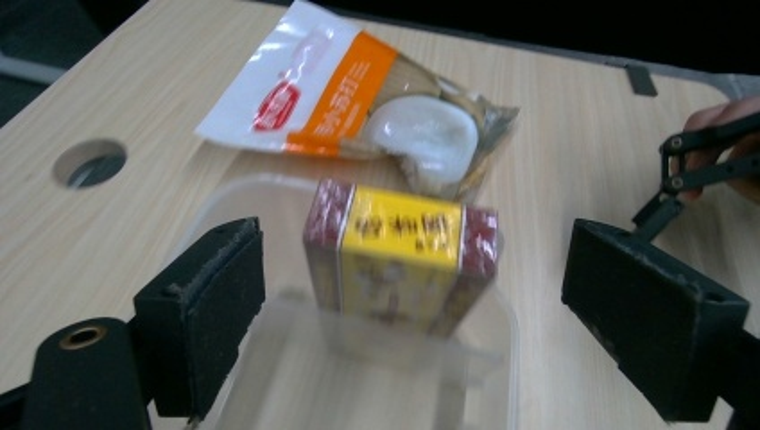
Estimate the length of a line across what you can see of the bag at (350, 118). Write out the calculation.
Real span ≈ 19.7 cm
Edges: (246, 63), (476, 184)
Span in pixels = √((476 - 246)² + (184 - 63)²) = 260 px
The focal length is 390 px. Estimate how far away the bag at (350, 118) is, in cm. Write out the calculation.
Distance from the camera = focal length × real span / span in pixels = 390 × 19.7 / 260 = 29.6 cm
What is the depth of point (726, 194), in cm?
30.5
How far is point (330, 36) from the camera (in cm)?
31.5
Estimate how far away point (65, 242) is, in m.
0.248
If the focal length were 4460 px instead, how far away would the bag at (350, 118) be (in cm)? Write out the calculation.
Distance from the camera = focal length × real span / span in pixels = 4460 × 19.7 / 260 = 337.9 cm
